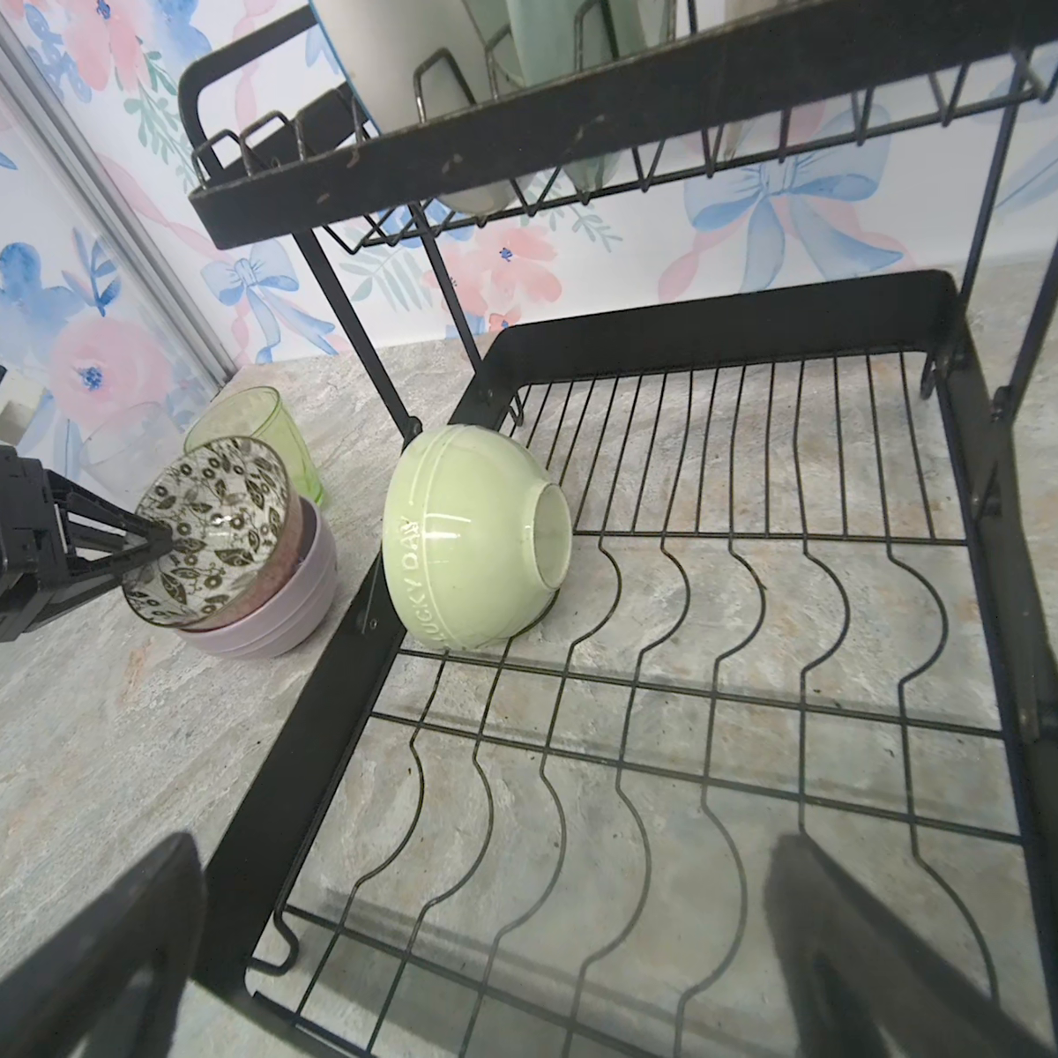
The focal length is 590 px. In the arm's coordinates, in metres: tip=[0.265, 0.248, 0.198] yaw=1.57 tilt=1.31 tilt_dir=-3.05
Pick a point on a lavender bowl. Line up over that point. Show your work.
Lavender bowl: at (271, 596)
Spot straight below the gripper: (648, 1057)
Gap right in the image: about -0.166 m
Gap up in the image: about 0.193 m
Image right, in the arm's axes = (cos(yaw), sin(yaw)) = (cos(1.57), sin(1.57)) = (0.001, 1.000)
Image up, in the arm's axes = (-sin(yaw), cos(yaw)) = (-1.000, 0.001)
Move = gap right * image right + gap up * image up = -0.166 * (0.001, 1.000) + 0.193 * (-1.000, 0.001) = (-0.193, -0.166) m
Target = tip + move = (0.265, 0.248) + (-0.193, -0.166) = (0.072, 0.082) m
Length of the move = sqrt((-0.193)^2 + (-0.166)^2) = 0.255 m
Lined up to begin with (within 0.02 m)? 0.255 >= 0.02, so no
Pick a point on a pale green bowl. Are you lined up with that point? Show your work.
Pale green bowl: at (463, 549)
Spot straight below the gripper: (648, 1057)
Gap right in the image: about -0.036 m
Gap up in the image: about 0.155 m
Image right, in the arm's axes = (cos(yaw), sin(yaw)) = (cos(1.57), sin(1.57)) = (0.001, 1.000)
Image up, in the arm's axes = (-sin(yaw), cos(yaw)) = (-1.000, 0.001)
Move = gap right * image right + gap up * image up = -0.036 * (0.001, 1.000) + 0.155 * (-1.000, 0.001) = (-0.155, -0.036) m
Target = tip + move = (0.265, 0.248) + (-0.155, -0.036) = (0.110, 0.212) m
Length of the move = sqrt((-0.155)^2 + (-0.036)^2) = 0.159 m
Lined up (within 0.02 m)? 0.159 >= 0.02, so no
